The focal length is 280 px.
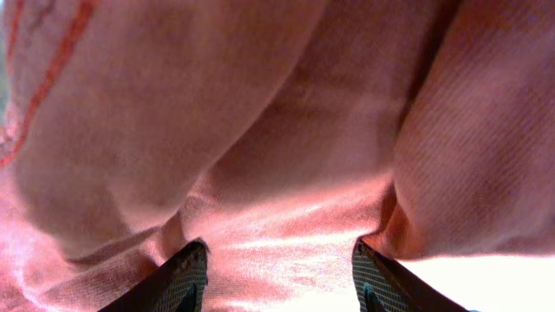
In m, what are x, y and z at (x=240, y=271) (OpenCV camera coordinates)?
(-0.014, 0.040, 0.098)

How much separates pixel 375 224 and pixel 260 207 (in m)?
0.035

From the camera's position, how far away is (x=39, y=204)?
0.261 feet

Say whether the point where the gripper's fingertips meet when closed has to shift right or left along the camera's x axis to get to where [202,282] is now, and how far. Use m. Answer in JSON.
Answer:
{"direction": "left", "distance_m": 0.025}

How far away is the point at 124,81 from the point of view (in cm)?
6.1

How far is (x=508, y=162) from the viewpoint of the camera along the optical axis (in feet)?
0.218

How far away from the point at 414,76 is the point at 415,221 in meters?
0.039

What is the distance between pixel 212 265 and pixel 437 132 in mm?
81

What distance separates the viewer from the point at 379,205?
82 millimetres

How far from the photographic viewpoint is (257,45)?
5.7 centimetres

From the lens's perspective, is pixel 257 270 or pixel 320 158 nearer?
pixel 320 158

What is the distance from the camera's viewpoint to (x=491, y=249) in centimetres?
7.9

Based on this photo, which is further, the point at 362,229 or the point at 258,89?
the point at 362,229

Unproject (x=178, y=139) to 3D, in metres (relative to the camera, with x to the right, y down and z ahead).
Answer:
(-0.025, -0.004, 0.070)

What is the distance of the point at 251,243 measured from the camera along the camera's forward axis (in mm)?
90

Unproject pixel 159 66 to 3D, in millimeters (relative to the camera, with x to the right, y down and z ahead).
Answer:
(-25, -19, 59)

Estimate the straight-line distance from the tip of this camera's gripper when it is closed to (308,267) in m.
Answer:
0.011

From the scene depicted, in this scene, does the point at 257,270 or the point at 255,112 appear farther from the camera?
the point at 257,270

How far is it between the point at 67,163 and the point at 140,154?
0.066ft

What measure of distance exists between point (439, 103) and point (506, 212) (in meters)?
0.037

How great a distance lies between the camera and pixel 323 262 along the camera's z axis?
9.4 centimetres

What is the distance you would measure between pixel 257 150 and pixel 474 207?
0.058 metres

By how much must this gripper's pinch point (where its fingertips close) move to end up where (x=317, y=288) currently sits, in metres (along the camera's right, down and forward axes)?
(0.015, 0.015, 0.008)

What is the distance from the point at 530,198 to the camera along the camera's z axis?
71 millimetres
